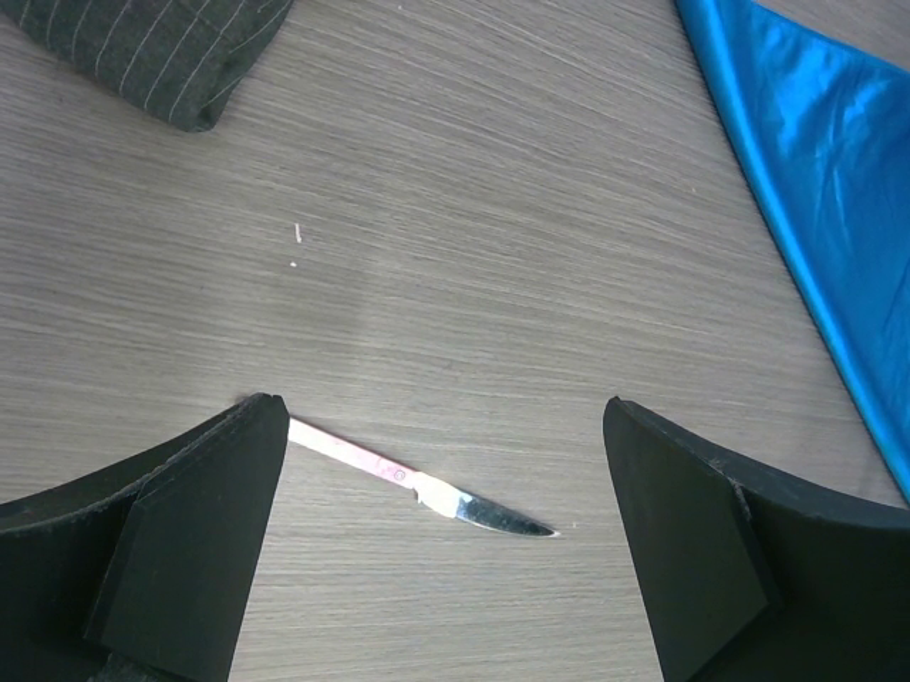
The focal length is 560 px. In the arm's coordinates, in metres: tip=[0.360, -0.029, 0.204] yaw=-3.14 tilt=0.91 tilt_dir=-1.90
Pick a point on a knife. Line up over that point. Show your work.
Knife: at (444, 498)
Spot straight below the gripper: (322, 364)
Gap right in the image: about 0.077 m
Gap up in the image: about -0.088 m
Image right, in the arm's axes = (cos(yaw), sin(yaw)) = (cos(-3.14), sin(-3.14)) = (-1.000, -0.002)
Image up, in the arm's axes = (-sin(yaw), cos(yaw)) = (0.002, -1.000)
Move = gap right * image right + gap up * image up = 0.077 * (-1.000, -0.002) + (-0.088) * (0.002, -1.000) = (-0.077, 0.088) m
New position = tip + move = (0.360, -0.029) + (-0.077, 0.088) = (0.283, 0.059) m
Length of the move = sqrt((-0.077)^2 + 0.088^2) = 0.117 m
Already lined up (within 0.02 m)? 0.117 >= 0.02, so no
